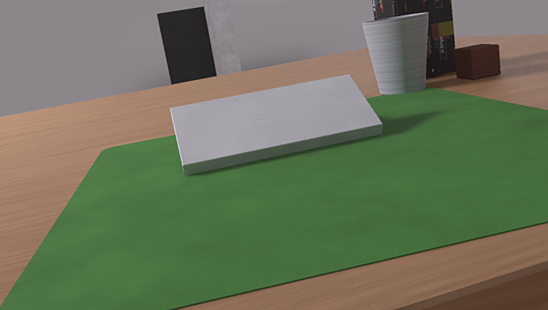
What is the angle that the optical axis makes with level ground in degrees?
14

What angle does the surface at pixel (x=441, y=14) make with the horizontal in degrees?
90

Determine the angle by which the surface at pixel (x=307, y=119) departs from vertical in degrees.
60

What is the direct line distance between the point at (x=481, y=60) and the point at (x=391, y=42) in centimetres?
11.1

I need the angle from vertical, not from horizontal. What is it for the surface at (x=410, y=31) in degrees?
8

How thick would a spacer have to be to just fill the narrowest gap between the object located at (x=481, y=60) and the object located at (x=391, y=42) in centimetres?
4.4

